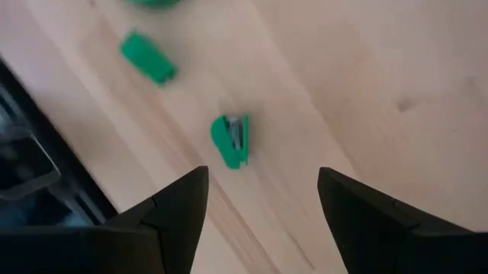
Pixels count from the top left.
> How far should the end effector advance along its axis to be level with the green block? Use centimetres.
7.9
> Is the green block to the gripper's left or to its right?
left
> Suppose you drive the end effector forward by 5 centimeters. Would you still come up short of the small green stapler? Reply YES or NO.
YES
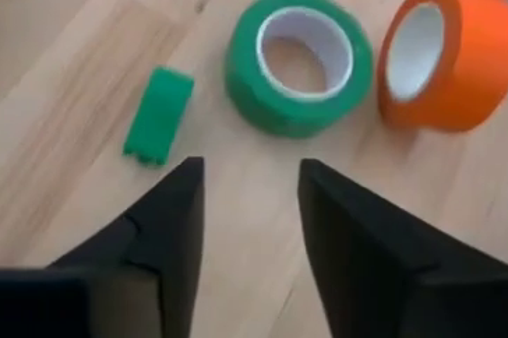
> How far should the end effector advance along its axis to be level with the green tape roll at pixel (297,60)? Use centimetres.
11.2
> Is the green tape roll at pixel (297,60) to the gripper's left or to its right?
right
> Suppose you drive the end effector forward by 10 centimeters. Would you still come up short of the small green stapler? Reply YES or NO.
NO
